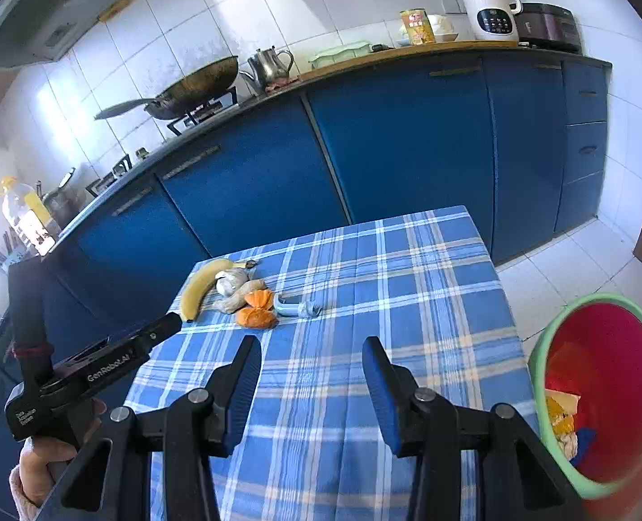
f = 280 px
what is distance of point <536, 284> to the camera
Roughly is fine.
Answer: about 31 in
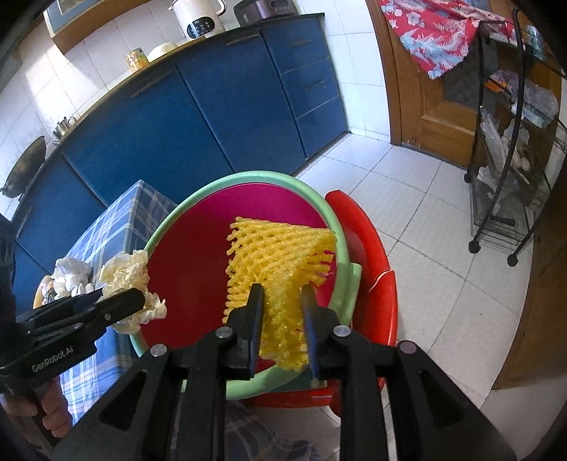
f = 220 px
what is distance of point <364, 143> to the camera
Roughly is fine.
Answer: about 44 in
